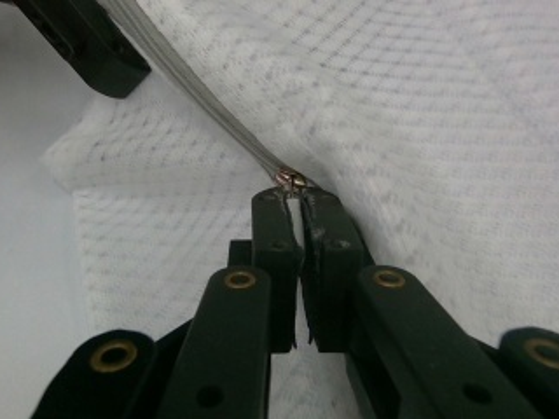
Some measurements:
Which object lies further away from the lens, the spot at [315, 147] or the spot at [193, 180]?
the spot at [193, 180]

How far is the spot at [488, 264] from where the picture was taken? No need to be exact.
about 108 mm

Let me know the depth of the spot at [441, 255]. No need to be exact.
about 92 mm

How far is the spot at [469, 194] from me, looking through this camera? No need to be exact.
about 117 mm

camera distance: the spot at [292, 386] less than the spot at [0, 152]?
yes

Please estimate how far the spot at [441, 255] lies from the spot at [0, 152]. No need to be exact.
about 195 mm

